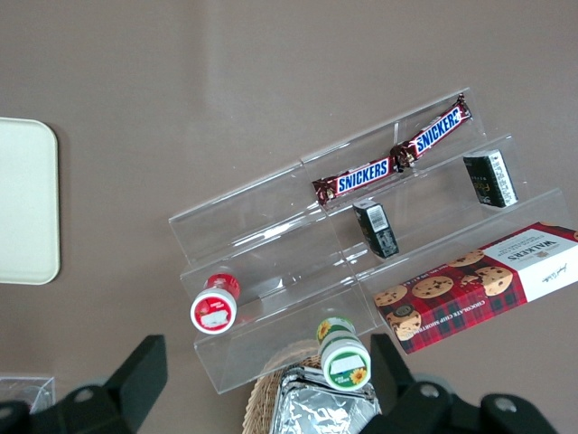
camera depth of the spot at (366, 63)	557 millimetres
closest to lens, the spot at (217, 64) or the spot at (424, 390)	the spot at (424, 390)
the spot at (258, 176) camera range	568 millimetres
